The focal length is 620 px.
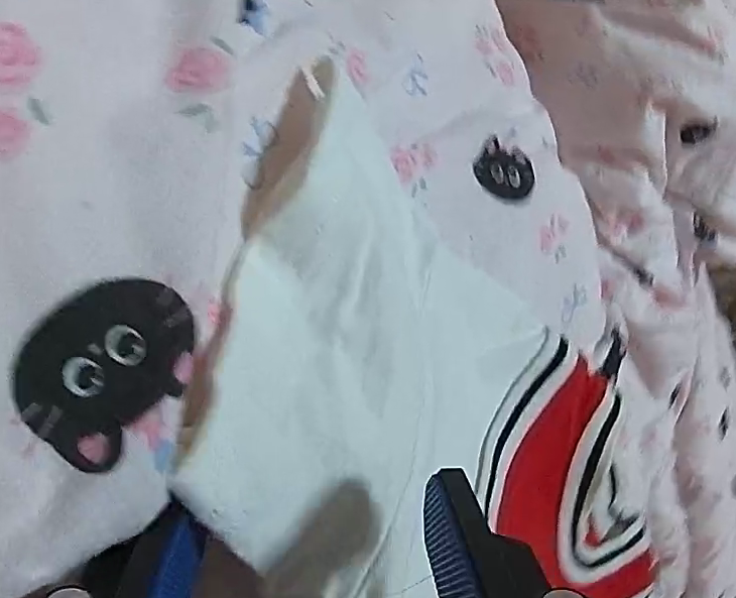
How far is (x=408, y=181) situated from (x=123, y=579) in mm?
166

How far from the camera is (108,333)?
8.4 cm

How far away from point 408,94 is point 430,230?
5.1 centimetres

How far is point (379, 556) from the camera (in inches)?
4.92

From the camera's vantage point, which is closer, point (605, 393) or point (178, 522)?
point (178, 522)

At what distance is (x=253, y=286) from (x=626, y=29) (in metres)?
0.273

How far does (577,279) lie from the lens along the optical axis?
0.902 feet

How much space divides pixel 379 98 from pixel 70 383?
0.159 meters

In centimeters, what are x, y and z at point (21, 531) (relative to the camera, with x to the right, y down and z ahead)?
(-4.2, 2.9, 6.4)

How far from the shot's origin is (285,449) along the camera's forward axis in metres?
0.117

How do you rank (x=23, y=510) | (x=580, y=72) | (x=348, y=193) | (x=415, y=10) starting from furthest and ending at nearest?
1. (x=580, y=72)
2. (x=415, y=10)
3. (x=348, y=193)
4. (x=23, y=510)

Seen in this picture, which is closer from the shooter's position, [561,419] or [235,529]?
[235,529]

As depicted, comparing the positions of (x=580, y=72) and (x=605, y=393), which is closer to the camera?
(x=605, y=393)

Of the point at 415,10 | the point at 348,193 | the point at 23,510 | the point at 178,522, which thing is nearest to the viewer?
the point at 23,510

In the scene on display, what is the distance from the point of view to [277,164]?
0.145 m

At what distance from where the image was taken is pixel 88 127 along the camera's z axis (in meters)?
0.089

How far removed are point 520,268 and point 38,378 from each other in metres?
0.208

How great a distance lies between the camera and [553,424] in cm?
24.6

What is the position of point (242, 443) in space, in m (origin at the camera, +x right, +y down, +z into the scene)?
(-0.022, 0.026, 0.108)

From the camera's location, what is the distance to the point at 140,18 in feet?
0.346

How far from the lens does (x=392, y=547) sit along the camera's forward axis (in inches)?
5.17

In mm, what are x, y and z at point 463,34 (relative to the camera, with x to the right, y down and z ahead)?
(41, -109, 239)
